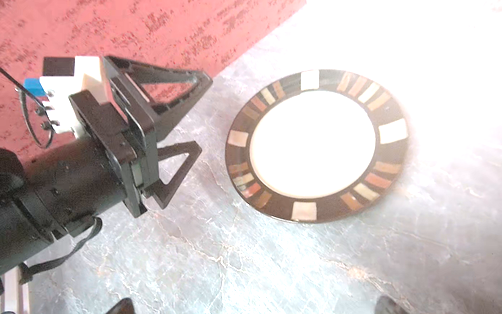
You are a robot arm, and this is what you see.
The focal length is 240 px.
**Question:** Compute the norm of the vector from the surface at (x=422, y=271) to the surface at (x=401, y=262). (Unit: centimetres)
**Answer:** 1.8 centimeters

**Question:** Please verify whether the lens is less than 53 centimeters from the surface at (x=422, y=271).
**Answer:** yes

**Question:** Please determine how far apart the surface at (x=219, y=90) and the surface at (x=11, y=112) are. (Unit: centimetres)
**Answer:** 32.1 centimeters

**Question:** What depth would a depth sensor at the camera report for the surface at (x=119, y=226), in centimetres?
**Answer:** 35.7 centimeters

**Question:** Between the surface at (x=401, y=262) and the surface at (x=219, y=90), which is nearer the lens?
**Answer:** the surface at (x=401, y=262)

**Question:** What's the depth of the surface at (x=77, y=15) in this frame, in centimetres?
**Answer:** 36.5 centimeters

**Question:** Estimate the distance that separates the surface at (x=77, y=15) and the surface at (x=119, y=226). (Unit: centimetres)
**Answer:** 29.2 centimeters

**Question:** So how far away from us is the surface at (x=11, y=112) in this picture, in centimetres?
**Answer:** 37.4 centimeters

